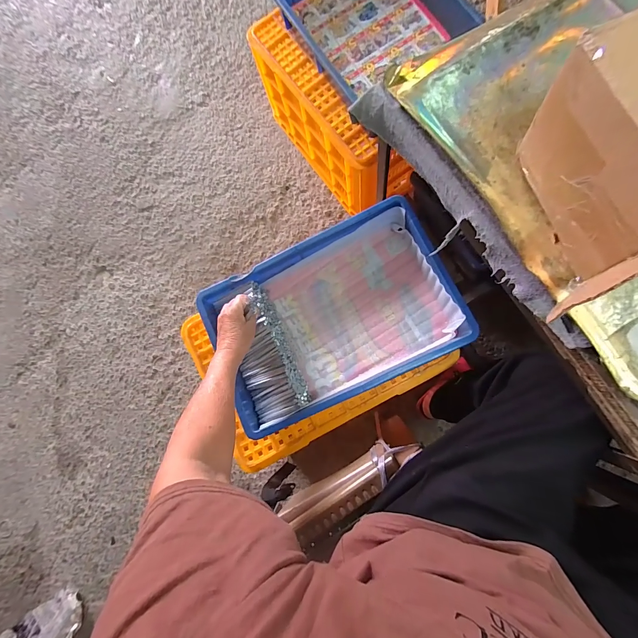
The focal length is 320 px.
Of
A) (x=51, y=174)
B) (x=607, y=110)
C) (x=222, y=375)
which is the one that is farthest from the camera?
(x=51, y=174)

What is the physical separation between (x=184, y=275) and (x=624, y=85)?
3.175ft

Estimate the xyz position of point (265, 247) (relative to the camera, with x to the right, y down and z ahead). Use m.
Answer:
(-0.160, -0.214, 0.944)

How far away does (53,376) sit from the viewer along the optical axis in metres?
0.955

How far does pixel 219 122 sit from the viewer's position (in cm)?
100.3

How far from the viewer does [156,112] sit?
1.027 metres

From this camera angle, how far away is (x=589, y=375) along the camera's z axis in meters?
0.331

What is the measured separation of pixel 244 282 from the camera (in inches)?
23.35

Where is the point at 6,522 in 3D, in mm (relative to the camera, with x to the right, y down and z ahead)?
(-862, 562, 873)

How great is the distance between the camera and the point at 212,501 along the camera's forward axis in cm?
26.6

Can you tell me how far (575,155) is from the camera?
0.259 meters

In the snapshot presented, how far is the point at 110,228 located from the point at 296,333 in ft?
2.553

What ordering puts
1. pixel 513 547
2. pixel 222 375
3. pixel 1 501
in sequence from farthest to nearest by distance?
pixel 1 501 → pixel 222 375 → pixel 513 547

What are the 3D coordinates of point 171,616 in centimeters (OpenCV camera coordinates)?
(-8.1, 16.5, 17.5)

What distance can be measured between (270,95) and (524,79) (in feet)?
2.360

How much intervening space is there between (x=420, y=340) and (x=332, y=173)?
0.524m

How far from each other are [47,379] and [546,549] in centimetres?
122.6

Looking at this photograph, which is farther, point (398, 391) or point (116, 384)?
point (116, 384)

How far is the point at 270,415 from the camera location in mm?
566

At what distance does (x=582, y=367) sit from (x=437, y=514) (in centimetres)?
22.0

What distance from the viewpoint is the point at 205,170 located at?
989 mm

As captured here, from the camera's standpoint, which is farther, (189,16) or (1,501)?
(189,16)

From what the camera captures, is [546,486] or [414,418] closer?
[546,486]
